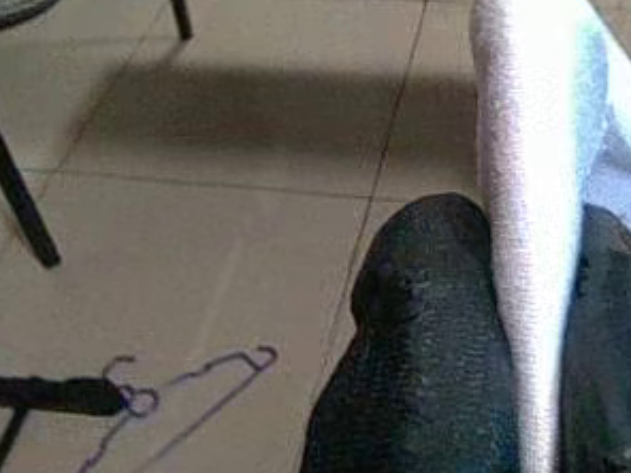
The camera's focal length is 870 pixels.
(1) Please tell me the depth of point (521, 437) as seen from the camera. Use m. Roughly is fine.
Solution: 0.06 meters
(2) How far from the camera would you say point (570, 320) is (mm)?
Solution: 67 millimeters
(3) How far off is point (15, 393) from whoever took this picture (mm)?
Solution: 1194 millimeters
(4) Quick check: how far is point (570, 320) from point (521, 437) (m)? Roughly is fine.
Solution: 0.01 meters
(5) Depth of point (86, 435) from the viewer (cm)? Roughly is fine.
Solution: 116 centimeters
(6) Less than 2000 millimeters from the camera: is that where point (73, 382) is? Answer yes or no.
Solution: yes
